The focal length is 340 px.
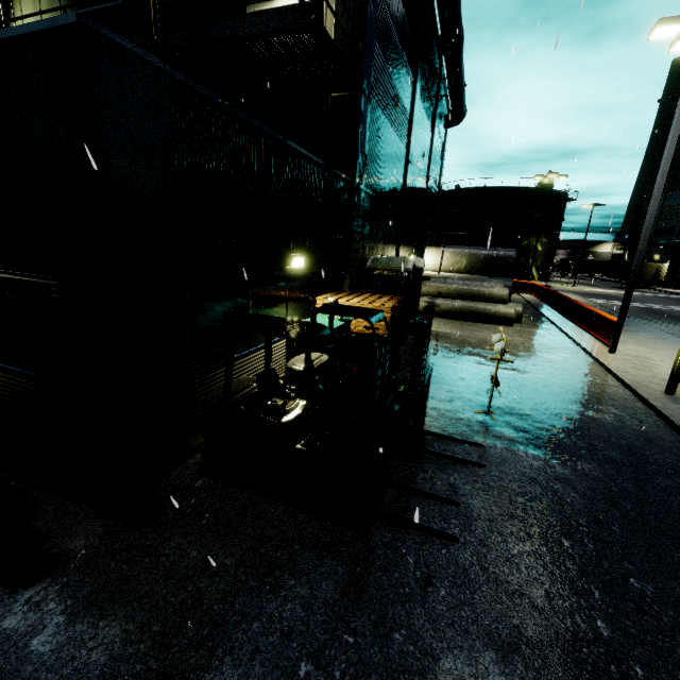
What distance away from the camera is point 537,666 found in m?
2.82

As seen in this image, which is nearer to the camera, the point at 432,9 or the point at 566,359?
the point at 566,359

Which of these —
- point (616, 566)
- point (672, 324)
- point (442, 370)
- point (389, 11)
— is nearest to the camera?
point (616, 566)

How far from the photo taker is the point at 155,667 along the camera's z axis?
2.66 m

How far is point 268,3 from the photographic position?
1020 cm

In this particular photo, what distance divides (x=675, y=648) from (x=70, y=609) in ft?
17.7

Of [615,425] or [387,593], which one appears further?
[615,425]

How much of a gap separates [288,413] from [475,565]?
2756 millimetres

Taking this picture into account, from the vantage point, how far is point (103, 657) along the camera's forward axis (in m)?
2.70

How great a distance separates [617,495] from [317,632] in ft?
15.4

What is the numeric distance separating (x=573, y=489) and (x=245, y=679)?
4847mm

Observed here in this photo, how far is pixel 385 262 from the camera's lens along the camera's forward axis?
11633 mm

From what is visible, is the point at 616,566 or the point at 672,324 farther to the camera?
the point at 672,324

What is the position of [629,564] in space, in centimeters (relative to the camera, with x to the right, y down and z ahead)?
(326, 253, 383)

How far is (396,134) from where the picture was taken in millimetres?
14875

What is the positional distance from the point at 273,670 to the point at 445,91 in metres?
32.8

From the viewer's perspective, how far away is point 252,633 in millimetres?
2928

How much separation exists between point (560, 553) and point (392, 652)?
2.37m

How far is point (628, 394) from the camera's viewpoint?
8.82 metres

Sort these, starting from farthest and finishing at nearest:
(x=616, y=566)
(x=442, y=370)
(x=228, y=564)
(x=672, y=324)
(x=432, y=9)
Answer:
(x=672, y=324) → (x=432, y=9) → (x=442, y=370) → (x=616, y=566) → (x=228, y=564)

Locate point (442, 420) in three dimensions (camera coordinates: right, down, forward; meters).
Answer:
(2.07, 1.62, 6.86)

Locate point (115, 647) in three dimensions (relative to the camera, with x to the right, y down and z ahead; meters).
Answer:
(-1.83, 2.51, 2.77)

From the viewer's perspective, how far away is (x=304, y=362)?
585 centimetres
